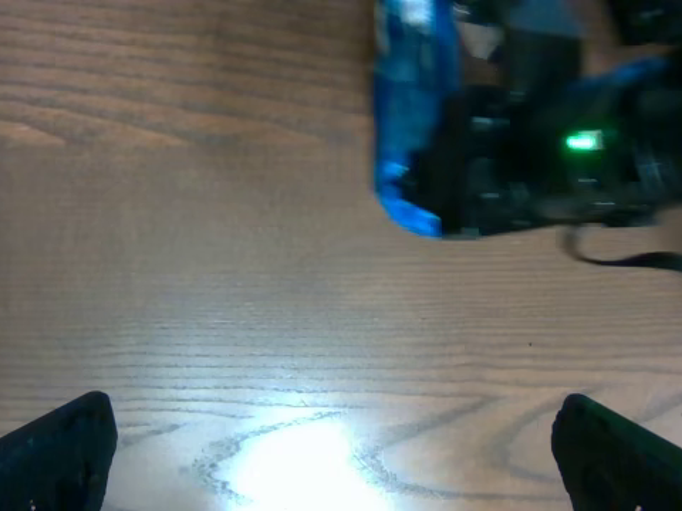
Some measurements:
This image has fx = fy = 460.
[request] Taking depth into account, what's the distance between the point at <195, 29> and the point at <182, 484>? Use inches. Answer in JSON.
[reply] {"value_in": 11.7}
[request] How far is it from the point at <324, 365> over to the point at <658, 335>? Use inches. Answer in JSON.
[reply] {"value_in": 10.1}
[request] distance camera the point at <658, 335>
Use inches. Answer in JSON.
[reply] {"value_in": 13.9}
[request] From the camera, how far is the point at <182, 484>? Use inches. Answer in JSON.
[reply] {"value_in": 11.9}
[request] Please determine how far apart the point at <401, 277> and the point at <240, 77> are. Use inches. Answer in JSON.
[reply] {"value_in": 6.7}
